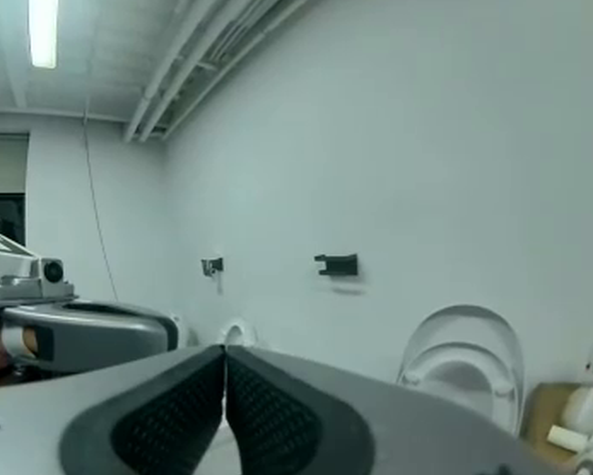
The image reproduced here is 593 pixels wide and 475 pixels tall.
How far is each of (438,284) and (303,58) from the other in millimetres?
1195

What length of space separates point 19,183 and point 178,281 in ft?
6.062

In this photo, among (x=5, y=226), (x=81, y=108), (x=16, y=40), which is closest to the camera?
(x=16, y=40)

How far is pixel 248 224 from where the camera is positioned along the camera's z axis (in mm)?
1586

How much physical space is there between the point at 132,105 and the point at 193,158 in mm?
979

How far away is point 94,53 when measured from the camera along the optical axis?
50.35 inches

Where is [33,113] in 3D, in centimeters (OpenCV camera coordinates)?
(-238.3, -116.9, 144.4)

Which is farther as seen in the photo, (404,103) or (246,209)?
(246,209)

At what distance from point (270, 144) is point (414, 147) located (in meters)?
0.772

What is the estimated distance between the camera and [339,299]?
1.192 meters

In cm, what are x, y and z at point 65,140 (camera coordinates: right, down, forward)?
(-218.7, -94.3, 175.4)

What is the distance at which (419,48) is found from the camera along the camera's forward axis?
83.9 centimetres

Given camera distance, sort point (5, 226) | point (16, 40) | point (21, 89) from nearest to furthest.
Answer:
point (16, 40)
point (21, 89)
point (5, 226)

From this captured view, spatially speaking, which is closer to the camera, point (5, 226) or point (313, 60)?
point (313, 60)

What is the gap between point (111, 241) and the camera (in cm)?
205.1

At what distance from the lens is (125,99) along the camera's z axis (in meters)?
1.934

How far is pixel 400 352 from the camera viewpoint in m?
1.007

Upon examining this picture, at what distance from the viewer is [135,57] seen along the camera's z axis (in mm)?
1495

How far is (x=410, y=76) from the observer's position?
2.899 feet

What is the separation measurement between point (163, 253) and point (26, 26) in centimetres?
228.2

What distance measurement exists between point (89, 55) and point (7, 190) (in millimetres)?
1469

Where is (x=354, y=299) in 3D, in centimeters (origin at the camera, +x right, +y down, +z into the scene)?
(25.5, 26.7, 113.9)

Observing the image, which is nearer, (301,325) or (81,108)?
(301,325)
